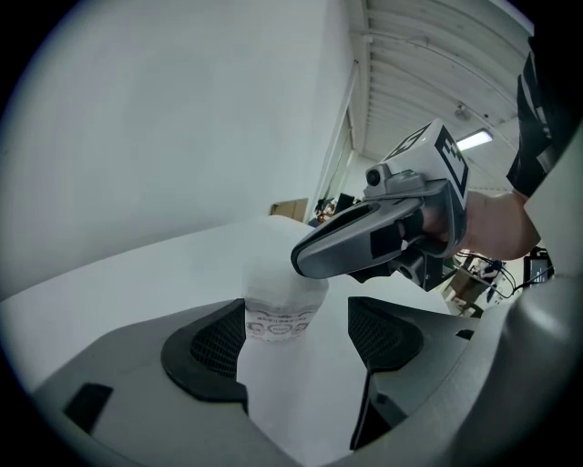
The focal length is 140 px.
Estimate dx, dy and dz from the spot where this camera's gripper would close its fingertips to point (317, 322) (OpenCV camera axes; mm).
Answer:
(22, 59, 46)

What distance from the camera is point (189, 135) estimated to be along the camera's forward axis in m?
0.25

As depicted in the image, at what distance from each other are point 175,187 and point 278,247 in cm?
30.5

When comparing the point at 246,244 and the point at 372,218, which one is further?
the point at 246,244

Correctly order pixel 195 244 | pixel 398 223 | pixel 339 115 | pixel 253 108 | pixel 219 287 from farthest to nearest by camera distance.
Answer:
pixel 339 115
pixel 253 108
pixel 195 244
pixel 219 287
pixel 398 223

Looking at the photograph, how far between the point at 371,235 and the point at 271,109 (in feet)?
1.99

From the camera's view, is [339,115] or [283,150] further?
[339,115]

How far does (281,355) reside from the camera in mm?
112

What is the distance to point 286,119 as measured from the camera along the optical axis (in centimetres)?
52.6

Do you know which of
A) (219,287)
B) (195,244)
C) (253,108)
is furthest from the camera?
(253,108)

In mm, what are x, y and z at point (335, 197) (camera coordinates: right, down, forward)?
(1344, -1154, 4209)

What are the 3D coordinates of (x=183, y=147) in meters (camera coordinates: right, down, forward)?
(-0.267, -0.210, 0.249)

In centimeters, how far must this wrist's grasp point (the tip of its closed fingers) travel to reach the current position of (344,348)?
9.8

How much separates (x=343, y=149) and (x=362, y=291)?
3.42 m

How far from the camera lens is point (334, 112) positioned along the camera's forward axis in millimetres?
1013

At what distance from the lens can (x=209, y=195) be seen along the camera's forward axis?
386mm

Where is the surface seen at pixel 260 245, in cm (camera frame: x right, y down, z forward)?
(-6.9, 2.6, 28.9)

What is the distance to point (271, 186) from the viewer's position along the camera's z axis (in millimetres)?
674

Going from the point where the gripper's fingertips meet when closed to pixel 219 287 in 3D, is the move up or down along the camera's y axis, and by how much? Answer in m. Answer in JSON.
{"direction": "down", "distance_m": 0.022}

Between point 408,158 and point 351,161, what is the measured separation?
16.335 ft

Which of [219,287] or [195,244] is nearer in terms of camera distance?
[219,287]

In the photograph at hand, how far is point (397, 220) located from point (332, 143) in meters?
1.53

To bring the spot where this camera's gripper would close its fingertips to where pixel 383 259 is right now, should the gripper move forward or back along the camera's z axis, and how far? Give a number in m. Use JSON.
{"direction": "back", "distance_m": 0.027}

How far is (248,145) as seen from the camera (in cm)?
42.7

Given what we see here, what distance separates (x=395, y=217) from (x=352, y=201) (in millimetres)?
3583

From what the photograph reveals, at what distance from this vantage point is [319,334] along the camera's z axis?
14.1 cm

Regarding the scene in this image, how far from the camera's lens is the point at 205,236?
0.877 ft
